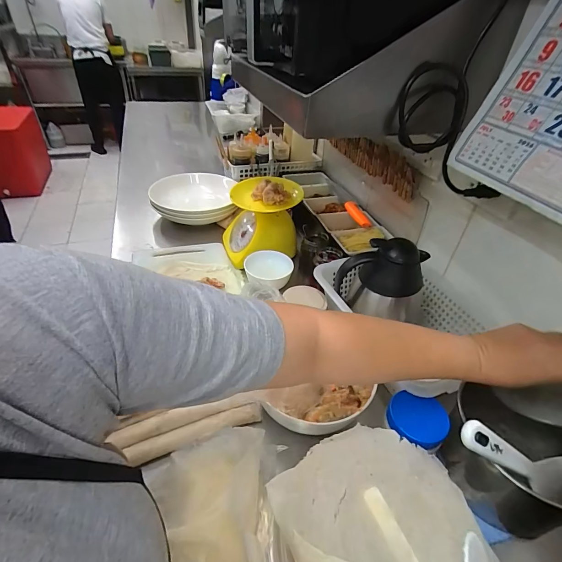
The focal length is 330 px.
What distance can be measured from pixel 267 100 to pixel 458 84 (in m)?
0.31

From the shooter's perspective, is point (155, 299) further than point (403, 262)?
No

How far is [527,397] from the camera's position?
0.43 metres

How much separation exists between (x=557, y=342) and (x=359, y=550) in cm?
28.8

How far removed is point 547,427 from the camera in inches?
16.56

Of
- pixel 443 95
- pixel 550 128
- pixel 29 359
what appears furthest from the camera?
pixel 443 95

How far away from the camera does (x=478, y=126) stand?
1.448ft

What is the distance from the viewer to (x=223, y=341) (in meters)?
0.23

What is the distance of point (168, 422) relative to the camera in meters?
0.45

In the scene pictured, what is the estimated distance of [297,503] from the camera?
12.41 inches

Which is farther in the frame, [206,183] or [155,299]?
[206,183]

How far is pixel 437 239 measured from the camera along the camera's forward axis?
2.286 feet

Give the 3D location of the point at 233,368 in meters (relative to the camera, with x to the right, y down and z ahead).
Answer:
(-0.034, 0.062, 0.235)

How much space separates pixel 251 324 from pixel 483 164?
39.3 centimetres

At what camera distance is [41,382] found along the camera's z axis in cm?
15.5

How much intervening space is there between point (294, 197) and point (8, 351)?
0.66 meters

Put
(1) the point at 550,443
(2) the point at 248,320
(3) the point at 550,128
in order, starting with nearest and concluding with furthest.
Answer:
(2) the point at 248,320 < (3) the point at 550,128 < (1) the point at 550,443

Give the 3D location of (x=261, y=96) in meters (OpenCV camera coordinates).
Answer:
(-0.037, -0.347, 0.622)

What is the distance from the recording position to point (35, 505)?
15.4cm

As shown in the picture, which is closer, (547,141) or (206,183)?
(547,141)

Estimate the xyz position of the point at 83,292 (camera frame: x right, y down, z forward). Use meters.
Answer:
(-0.103, 0.006, 0.172)

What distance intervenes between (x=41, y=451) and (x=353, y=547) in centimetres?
26.9

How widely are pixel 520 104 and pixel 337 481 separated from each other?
0.48 metres
